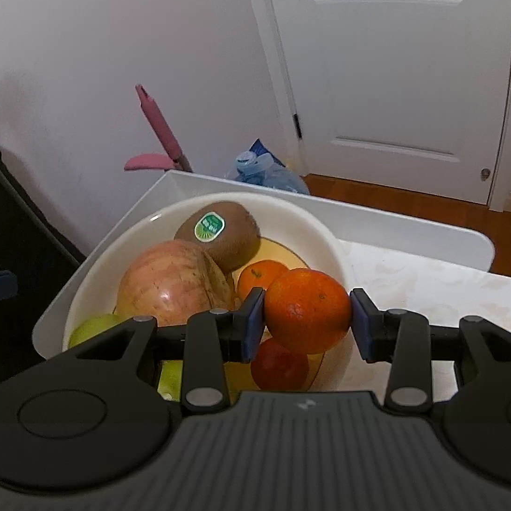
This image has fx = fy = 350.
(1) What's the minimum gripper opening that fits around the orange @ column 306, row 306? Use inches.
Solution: 1.3 in
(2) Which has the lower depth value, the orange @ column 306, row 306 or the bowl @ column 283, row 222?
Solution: The orange
